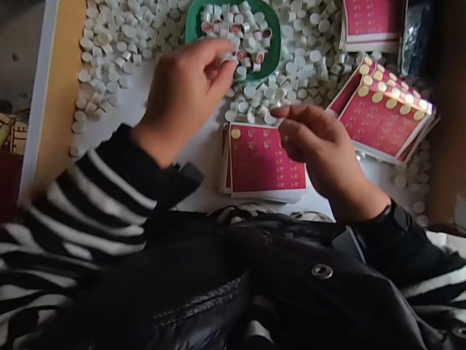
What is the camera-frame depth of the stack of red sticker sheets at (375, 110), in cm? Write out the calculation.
Edges: (341, 89), (418, 145)
True span across the view ≈ 14.1 cm
Span in pixels = √((418 - 341)² + (145 - 89)²) = 95 px
Focal length ≈ 270 px
Depth = focal length × true span / span in pixels = 270 × 14.1 / 95 = 40.1 cm
